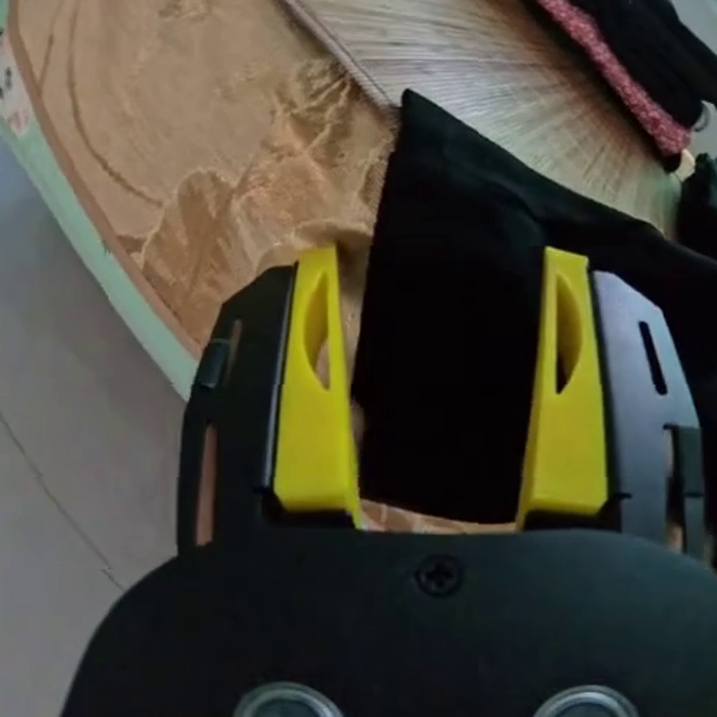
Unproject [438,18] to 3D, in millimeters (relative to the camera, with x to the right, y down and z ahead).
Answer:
(86, -421, 382)

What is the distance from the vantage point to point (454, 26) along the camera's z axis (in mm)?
402

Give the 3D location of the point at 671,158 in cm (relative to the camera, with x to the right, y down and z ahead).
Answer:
(89.6, -54.0, 83.6)

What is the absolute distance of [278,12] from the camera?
0.770 ft

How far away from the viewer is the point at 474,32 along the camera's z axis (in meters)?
0.439

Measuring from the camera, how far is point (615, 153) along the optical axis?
60.3 centimetres

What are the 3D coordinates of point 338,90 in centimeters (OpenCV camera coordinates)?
(-2.0, -18.3, 24.3)

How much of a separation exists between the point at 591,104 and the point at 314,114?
2.539 feet

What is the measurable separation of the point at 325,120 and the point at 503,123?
23.5cm

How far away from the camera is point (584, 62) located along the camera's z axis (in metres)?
0.812

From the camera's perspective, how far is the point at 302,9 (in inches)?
9.44

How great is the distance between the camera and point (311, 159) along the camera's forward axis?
0.243 metres

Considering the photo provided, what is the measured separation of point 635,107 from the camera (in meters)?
0.788

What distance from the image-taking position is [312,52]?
0.788 feet
